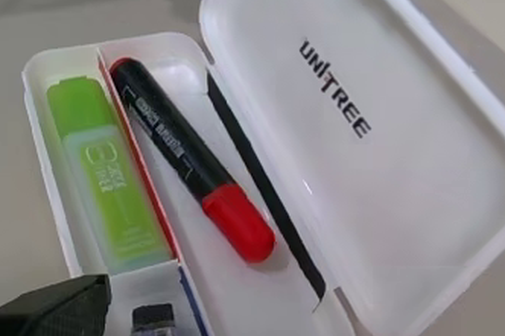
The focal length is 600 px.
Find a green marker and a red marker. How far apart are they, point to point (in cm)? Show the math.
Green marker: at (131, 240), depth ~ 24.4 cm
Red marker: at (225, 204), depth ~ 25.7 cm
Offset across the image ~ 4.1 cm
Depth offset = 25.7 - 24.4 = 1.3 cm
Distance = sqrt(offset across the image**2 + depth offset**2) = sqrt(4.1**2 + 1.3**2) = 4.3 cm
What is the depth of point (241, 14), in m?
0.292
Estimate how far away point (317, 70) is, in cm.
24.7
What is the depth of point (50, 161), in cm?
28.4
